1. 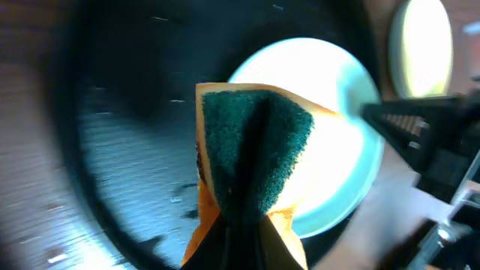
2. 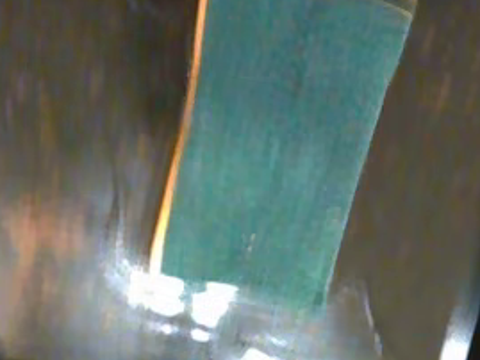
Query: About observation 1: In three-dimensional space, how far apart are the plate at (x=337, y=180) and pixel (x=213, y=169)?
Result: 24.4cm
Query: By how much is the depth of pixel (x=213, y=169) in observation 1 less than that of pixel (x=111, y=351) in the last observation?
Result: 11.7cm
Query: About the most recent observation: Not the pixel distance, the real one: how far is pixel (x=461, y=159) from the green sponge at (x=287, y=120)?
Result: 6.6cm
